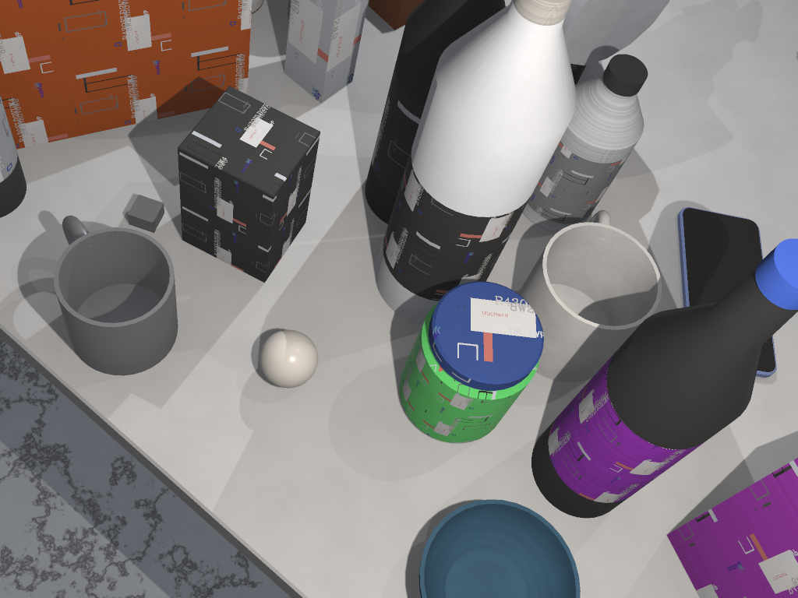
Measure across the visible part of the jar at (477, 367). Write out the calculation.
Real size: about 8.0 cm
Opposite edges: (421, 326), (517, 397)
Size in pixels = sqrt((517 - 421)^2 + (397 - 326)^2) = 119 px
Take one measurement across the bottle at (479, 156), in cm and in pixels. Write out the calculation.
Real size: about 8.3 cm
Opposite edges: (415, 137), (540, 175)
Size in pixels = sqrt((540 - 415)^2 + (175 - 137)^2) = 131 px
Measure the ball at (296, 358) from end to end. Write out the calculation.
Real size: about 4.1 cm
Opposite edges: (259, 358), (317, 358)
Size in pixels = 317 - 259 = 58 px
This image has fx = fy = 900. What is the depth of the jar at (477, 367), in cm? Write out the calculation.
Distance from the camera = focal length * real size / size in pixels = 900 * 8.0 / 119 = 60.5 cm
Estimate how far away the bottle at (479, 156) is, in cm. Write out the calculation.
Distance from the camera = focal length * real size / size in pixels = 900 * 8.3 / 131 = 57.0 cm
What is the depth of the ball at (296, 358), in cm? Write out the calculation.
Distance from the camera = focal length * real size / size in pixels = 900 * 4.1 / 58 = 63.6 cm
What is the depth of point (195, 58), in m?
0.725
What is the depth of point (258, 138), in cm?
62.9
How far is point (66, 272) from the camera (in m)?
0.616
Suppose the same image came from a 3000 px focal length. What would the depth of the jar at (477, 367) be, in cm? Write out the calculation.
Distance from the camera = focal length * real size / size in pixels = 3000 * 8.0 / 119 = 201.7 cm
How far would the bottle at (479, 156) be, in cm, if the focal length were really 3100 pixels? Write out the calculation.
Distance from the camera = focal length * real size / size in pixels = 3100 * 8.3 / 131 = 196.4 cm
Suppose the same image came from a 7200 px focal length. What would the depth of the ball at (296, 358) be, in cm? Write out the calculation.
Distance from the camera = focal length * real size / size in pixels = 7200 * 4.1 / 58 = 509.0 cm
